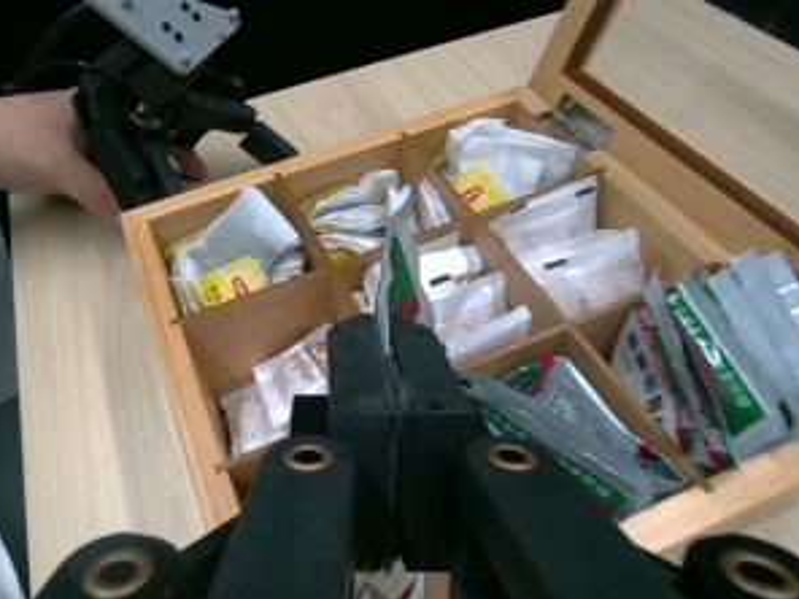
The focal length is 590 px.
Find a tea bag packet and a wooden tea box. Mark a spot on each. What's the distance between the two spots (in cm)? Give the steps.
Tea bag packet: pixel (746, 427), depth ≈ 19.1 cm
Wooden tea box: pixel (643, 63), depth ≈ 46.0 cm
Offset in the image plane ≈ 26.5 cm
Depth offset = 46.0 - 19.1 = 26.9 cm
Distance = sqrt(offset in the image plane^2 + depth offset^2) = sqrt(26.5^2 + 26.9^2) = 37.8 cm
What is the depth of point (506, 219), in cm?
26.9
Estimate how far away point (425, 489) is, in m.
0.08
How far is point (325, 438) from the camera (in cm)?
7.5
